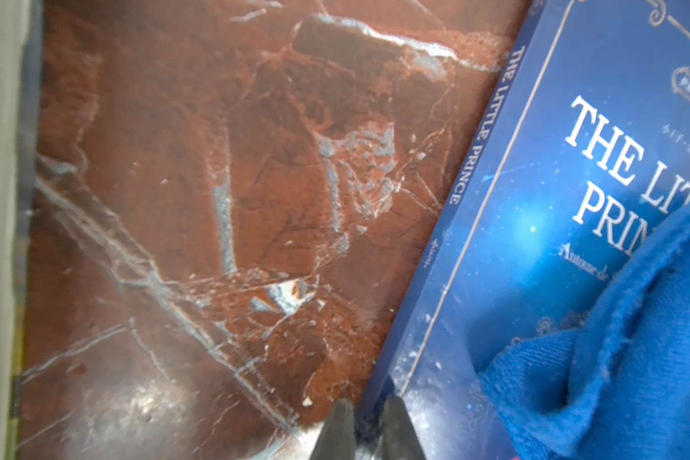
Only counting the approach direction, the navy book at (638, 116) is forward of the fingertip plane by 5.6 centimetres.
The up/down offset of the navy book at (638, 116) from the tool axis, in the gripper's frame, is 7.3 centimetres up.
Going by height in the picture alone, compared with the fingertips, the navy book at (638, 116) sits higher.
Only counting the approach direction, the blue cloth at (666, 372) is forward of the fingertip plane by 0.8 centimetres.
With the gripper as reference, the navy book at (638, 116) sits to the right.
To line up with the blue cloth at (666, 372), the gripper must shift right.
